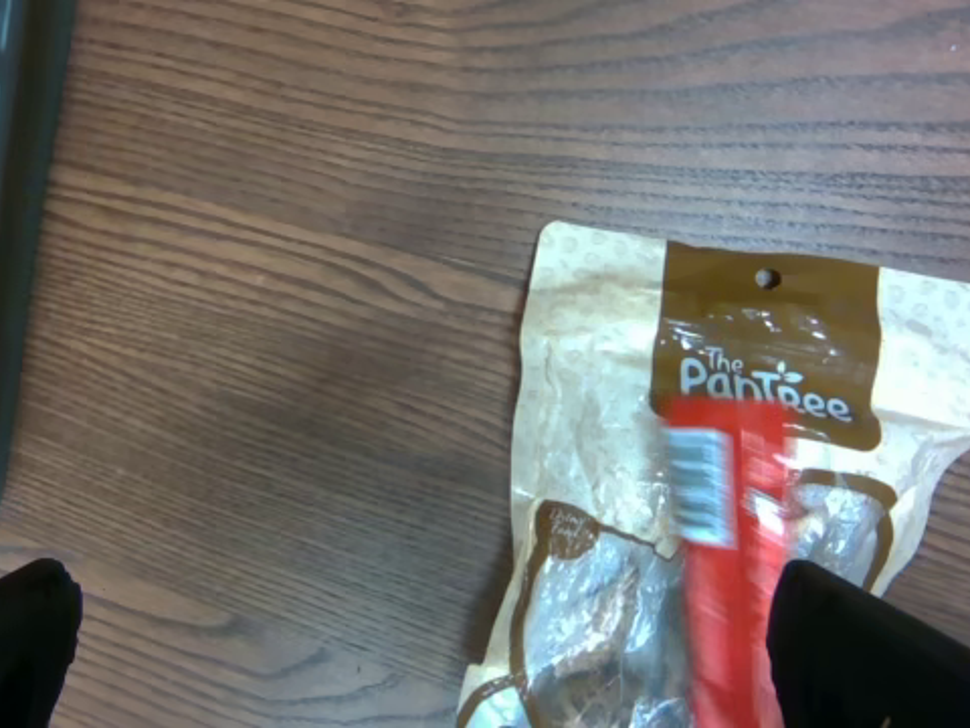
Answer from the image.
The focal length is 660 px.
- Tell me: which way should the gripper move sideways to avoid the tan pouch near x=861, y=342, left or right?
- left
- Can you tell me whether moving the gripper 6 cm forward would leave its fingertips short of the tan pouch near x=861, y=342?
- yes
